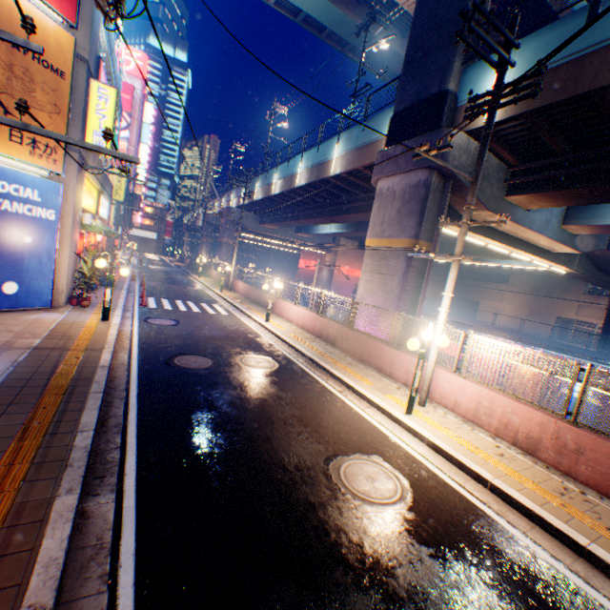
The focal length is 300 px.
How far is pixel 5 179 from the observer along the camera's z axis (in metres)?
8.97

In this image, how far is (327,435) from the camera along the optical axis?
641 cm

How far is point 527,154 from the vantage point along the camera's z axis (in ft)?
40.8

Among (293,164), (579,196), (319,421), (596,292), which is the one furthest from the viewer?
(596,292)

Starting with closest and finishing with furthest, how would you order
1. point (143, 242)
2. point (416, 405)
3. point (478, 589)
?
point (478, 589)
point (416, 405)
point (143, 242)

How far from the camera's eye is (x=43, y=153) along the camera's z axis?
31.9 feet

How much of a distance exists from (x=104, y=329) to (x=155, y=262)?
44.1 meters

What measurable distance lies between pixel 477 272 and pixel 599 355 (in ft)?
108

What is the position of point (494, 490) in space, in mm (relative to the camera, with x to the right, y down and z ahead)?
(3363, 3295, 5422)

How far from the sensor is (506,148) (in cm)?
1240

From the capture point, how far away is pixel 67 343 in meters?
8.15

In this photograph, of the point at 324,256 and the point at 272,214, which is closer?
the point at 272,214

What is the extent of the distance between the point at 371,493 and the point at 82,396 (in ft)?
17.9

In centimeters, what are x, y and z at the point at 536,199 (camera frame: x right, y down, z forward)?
(986, -449, 1301)

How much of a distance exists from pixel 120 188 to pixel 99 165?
32.7ft

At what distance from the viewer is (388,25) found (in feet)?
63.8

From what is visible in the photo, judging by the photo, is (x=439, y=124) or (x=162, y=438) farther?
(x=439, y=124)

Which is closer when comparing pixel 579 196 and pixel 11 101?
pixel 11 101

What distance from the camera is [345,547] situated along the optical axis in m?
3.82

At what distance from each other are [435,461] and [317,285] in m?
45.7

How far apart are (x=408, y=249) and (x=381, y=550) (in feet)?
24.9

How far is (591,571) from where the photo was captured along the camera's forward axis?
4.15m

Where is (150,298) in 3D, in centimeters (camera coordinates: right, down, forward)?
(-902, -36, 1777)
